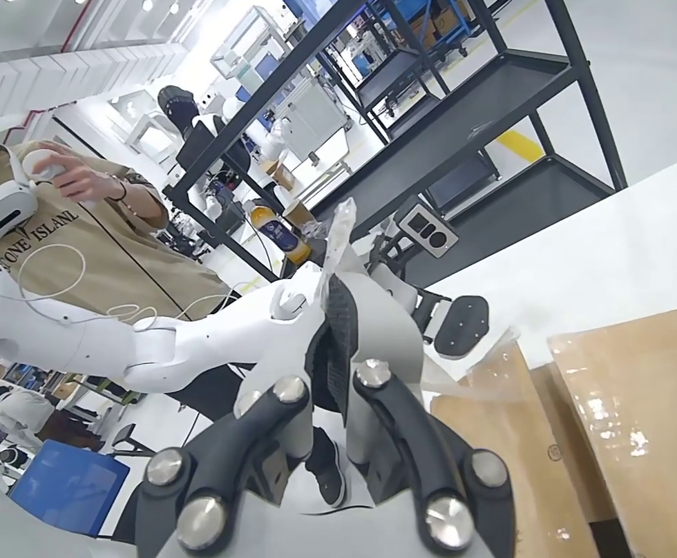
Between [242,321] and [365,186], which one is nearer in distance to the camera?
[242,321]

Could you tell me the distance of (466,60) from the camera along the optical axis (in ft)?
8.336

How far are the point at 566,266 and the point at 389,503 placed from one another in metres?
0.544

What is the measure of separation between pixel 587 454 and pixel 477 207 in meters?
0.852

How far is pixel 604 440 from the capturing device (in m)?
0.194

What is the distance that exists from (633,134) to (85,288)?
179.4 centimetres

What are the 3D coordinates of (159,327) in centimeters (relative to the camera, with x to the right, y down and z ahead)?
(-27.0, 8.0, 49.7)

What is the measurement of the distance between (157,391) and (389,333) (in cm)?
52.3

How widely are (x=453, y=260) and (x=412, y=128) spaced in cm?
36.8

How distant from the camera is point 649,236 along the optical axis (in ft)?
1.412

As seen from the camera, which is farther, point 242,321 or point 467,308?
point 242,321

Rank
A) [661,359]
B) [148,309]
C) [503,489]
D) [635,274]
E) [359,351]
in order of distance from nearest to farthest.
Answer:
[503,489]
[359,351]
[661,359]
[635,274]
[148,309]

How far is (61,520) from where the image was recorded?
42.53 inches

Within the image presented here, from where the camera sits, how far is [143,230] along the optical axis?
83.4 centimetres

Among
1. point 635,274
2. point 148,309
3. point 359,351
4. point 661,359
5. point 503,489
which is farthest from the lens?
point 148,309

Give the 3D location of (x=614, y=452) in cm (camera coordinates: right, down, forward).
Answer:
(16.5, 10.5, 18.7)

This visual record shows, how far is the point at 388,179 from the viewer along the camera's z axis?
0.795 metres

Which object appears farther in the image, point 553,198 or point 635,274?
point 553,198

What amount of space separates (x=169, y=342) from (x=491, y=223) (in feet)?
2.695

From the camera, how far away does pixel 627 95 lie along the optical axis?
1.280 meters

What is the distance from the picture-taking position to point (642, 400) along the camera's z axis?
0.198m

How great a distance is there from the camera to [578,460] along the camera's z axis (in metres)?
0.218

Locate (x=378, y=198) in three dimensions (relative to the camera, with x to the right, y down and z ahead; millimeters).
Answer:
(88, -170, 759)
